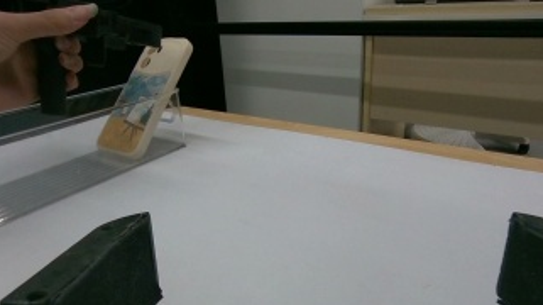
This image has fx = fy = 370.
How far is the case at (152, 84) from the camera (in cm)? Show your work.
True size ≈ 16.6 cm
Endpoints: (117, 152), (176, 38)
Size in pixels = sqrt((176 - 117)^2 + (152 - 38)^2) = 128 px
Depth = focal length * true size / size in pixels = 370 * 16.6 / 128 = 48.0 cm
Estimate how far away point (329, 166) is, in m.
0.403
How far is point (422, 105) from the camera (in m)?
1.432
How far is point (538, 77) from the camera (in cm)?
118.6
